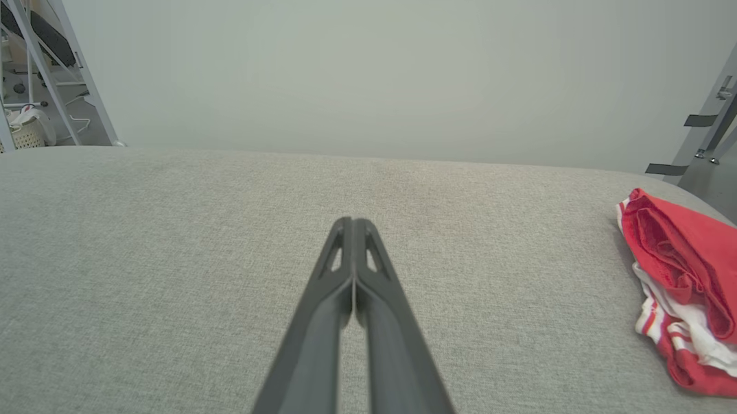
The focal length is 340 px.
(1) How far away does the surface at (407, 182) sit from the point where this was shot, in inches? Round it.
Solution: 15in
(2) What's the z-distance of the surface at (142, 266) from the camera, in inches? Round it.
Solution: 10in
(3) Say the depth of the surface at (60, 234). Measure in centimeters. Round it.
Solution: 29cm
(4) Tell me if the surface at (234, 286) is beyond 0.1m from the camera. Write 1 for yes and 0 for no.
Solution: 1
